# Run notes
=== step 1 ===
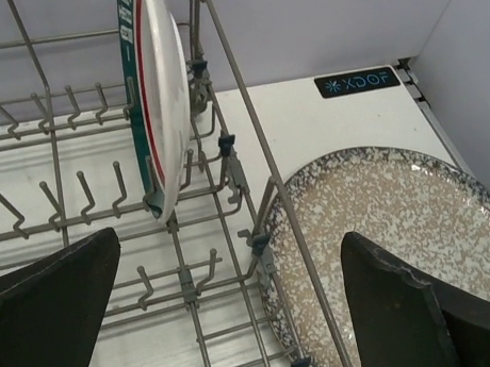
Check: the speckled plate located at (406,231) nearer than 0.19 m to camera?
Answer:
No.
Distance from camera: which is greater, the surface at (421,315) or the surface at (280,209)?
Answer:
The surface at (280,209).
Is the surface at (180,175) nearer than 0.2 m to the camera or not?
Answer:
No.
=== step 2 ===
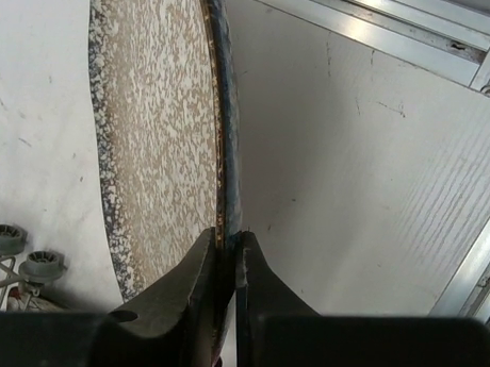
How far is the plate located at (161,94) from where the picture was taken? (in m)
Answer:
0.172 m.
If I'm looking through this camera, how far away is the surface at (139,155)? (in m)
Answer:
0.200 m.
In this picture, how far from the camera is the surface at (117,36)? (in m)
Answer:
0.200 m.
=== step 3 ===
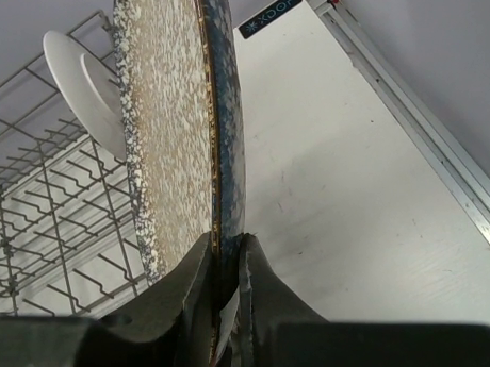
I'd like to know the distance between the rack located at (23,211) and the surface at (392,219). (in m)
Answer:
0.633 m.
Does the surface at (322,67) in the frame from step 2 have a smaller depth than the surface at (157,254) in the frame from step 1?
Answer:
Yes.
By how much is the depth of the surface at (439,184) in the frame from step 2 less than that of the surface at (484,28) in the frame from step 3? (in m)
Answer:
0.052 m.
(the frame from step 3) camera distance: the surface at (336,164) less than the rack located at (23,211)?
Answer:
Yes.
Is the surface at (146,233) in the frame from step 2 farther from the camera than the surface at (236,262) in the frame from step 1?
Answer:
No.
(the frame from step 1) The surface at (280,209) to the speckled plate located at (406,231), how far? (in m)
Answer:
0.132 m.
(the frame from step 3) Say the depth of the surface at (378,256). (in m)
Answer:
0.491 m.
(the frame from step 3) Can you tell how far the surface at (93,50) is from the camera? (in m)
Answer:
0.652 m.
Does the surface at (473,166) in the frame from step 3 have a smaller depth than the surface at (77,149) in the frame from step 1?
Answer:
No.
